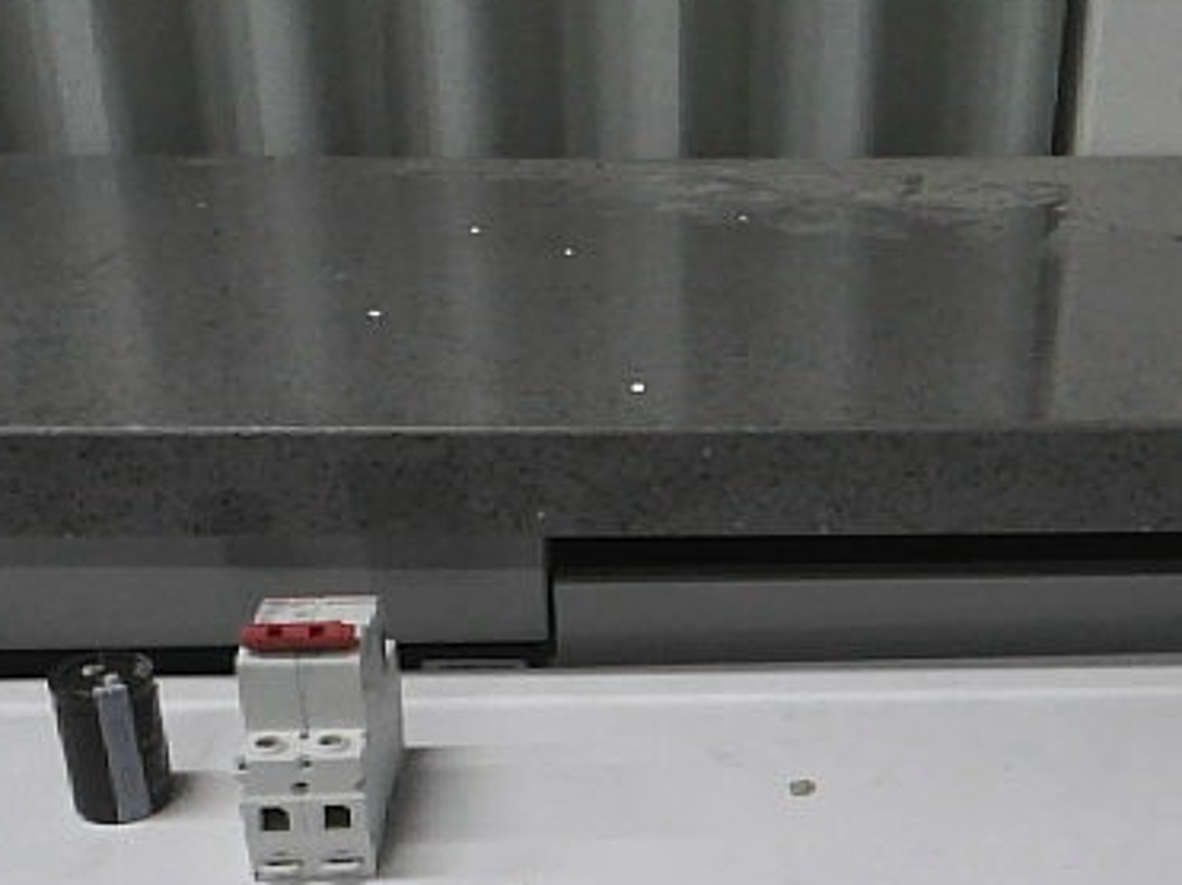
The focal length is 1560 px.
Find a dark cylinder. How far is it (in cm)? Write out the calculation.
Location: (103, 692)
Endpoints: (96, 654), (131, 819)
Apparent span = sqrt((131 - 96)**2 + (819 - 654)**2) = 169 px
Physical span ~ 5.1 cm
Depth = focal length * physical span / apparent span = 1560 * 5.1 / 169 = 47.1 cm
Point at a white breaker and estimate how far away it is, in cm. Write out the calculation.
Location: (317, 666)
Endpoints: (318, 600), (318, 877)
Apparent span = 877 - 600 = 277 px
Physical span ~ 8.0 cm
Depth = focal length * physical span / apparent span = 1560 * 8.0 / 277 = 45.1 cm
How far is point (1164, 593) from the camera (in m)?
0.577
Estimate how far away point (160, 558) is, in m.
0.548
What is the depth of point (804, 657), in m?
0.580
